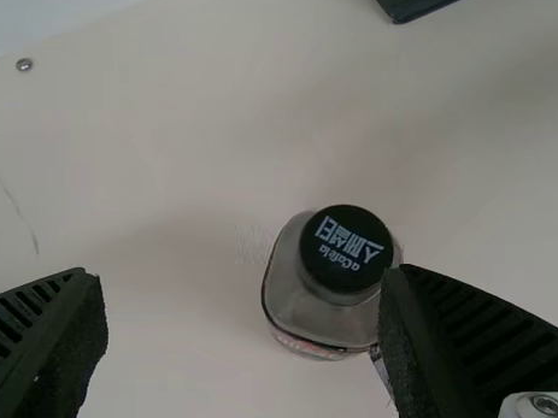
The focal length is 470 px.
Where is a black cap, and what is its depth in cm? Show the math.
Location: (347, 245)
Edge pixels: (315, 280), (378, 217)
Apparent size = √((378 - 315)² + (280 - 217)²) = 89 px
Real size ≈ 3.7 cm
Distance from the camera = focal length · real size / apparent size = 470 · 3.7 / 89 = 19.5 cm
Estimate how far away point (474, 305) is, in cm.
10.0
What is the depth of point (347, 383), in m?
0.330
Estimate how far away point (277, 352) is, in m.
0.338
